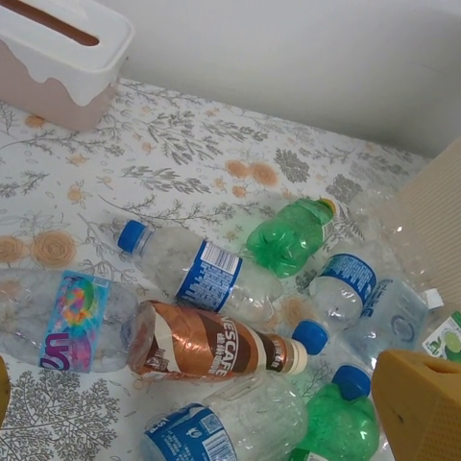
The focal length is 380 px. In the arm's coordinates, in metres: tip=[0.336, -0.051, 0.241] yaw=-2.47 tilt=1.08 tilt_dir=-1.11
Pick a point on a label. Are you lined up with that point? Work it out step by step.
Label: at (76, 319)
Going straight down, the gripper lands at: (82, 447)
Error right in the picture: about -0.021 m
Error up in the picture: about 0.078 m
Picture right, in the arm's axes = (cos(yaw), sin(yaw)) = (cos(-2.47), sin(-2.47)) = (-0.783, -0.622)
Picture up, in the arm's axes = (-sin(yaw), cos(yaw)) = (0.622, -0.783)
Move = error right * picture right + error up * picture up = -0.021 * (-0.783, -0.622) + 0.078 * (0.622, -0.783) = (0.065, -0.048) m
New position = tip + move = (0.336, -0.051) + (0.065, -0.048) = (0.401, -0.099) m
Distance to move = sqrt(0.065^2 + (-0.048)^2) = 0.081 m
Lined up (within 0.02 m)? 0.081 >= 0.02, so no
